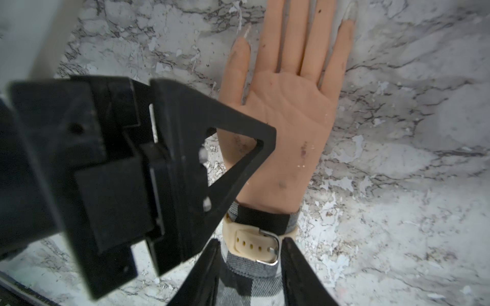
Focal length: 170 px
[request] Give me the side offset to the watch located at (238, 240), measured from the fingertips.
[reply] 0.6 centimetres to the left
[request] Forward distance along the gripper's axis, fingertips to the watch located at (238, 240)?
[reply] 1.7 centimetres
